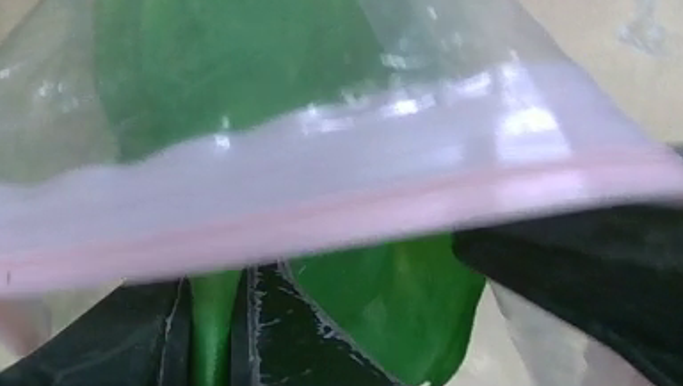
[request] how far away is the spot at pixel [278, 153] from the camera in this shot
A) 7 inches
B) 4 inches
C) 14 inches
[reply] B)
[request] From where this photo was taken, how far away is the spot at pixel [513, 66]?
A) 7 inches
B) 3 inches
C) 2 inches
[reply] B)
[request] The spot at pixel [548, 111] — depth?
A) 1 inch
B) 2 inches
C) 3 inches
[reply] C)
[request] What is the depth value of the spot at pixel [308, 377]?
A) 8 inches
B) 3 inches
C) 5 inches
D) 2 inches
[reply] B)
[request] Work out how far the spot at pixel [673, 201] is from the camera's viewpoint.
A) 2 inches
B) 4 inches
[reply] B)
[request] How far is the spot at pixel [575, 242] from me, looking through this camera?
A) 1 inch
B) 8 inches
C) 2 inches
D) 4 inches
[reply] D)
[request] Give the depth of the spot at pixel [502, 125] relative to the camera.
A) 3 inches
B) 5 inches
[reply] A)
